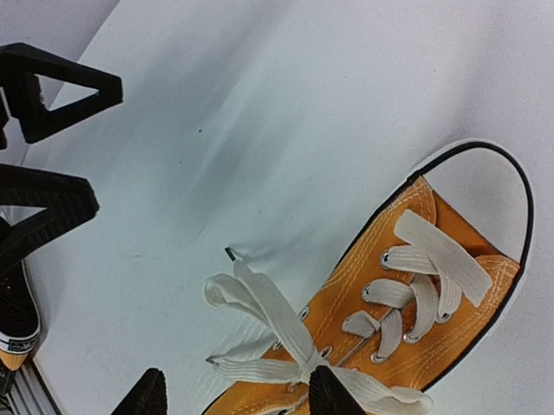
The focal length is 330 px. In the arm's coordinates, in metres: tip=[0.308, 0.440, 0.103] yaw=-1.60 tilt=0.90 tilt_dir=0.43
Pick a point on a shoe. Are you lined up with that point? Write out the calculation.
Shoe: pixel (7, 304)
Spot straight below the gripper: (291, 363)
Error right in the picture ≈ -0.345 m
Error up in the picture ≈ 0.018 m
Picture right, in the arm's axes = (cos(yaw), sin(yaw)) = (cos(-1.60), sin(-1.60)) = (-0.029, -1.000)
Picture up, in the arm's axes = (-sin(yaw), cos(yaw)) = (1.000, -0.029)
Move = error right · picture right + error up · picture up = -0.345 · (-0.029, -1.000) + 0.018 · (1.000, -0.029) = (0.028, 0.344) m
Goal = tip + move = (0.308, 0.440) + (0.028, 0.344) = (0.336, 0.784) m
Distance to move = √(0.028² + 0.344²) = 0.345 m
Lined up (within 0.02 m)? 0.345 ≥ 0.02, so no
